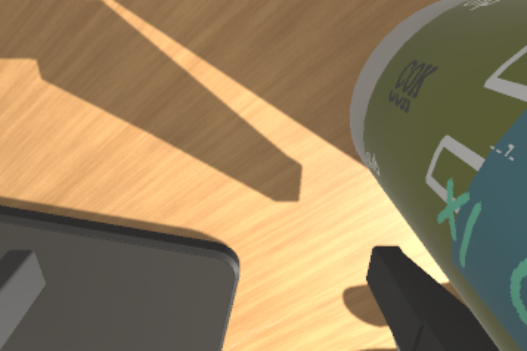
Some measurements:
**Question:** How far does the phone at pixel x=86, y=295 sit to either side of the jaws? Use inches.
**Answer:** 1.8 inches to the left

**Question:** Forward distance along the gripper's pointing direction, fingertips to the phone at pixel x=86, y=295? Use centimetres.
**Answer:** roughly 1.7 centimetres

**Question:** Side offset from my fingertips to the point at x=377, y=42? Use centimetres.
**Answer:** 4.6 centimetres to the right

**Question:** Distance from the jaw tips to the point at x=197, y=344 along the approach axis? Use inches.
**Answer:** roughly 0.6 inches

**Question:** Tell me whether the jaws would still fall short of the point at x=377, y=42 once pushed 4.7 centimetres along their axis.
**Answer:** no

